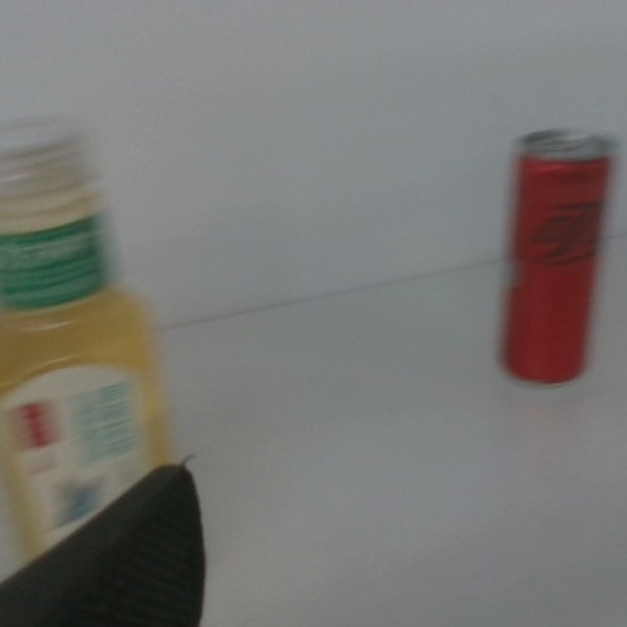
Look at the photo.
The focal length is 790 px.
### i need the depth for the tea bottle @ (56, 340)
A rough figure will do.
273 mm

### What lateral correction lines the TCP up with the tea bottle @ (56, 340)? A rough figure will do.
left 128 mm

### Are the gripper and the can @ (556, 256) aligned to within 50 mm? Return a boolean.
false

